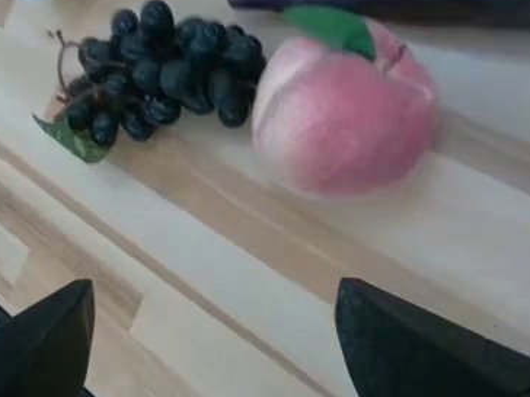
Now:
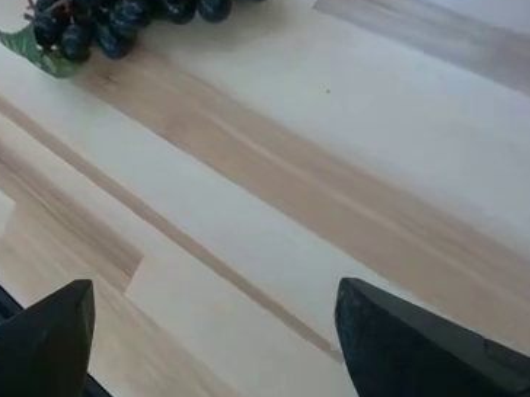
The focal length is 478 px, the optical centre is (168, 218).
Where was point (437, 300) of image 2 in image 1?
hidden
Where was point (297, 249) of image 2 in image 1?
[276, 293]
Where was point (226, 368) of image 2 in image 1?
[219, 396]
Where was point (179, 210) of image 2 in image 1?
[174, 257]
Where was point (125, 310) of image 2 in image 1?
[130, 345]
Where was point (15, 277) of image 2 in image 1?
hidden
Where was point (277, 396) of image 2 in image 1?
out of view
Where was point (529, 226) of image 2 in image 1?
[467, 275]
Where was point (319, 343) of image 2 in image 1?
[298, 375]
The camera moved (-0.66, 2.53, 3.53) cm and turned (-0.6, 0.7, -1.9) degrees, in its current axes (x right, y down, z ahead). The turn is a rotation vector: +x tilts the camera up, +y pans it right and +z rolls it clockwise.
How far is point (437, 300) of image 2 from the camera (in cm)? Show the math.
In image 1: hidden, so can't triangulate
Depth by eye ≈ 19.7 cm
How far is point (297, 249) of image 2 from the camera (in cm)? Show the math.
In image 1: (276, 293)
Lens distortion: small
Corrected for the turn = (276, 293) rotated by (0.6, -0.7, 1.9) degrees = (267, 291)
Parallax in y = 291 - 249 = 42 px
Pixels from centre = 291 - 218 = 73 px
Depth = (focal length * move down - pixels from centre * move ahead) / parallax = (478 * 2.53 - 73 * 3.53) / 42 = (1209.34 - 257.69) / 42 = 951.65 / 42 = 22.7 cm
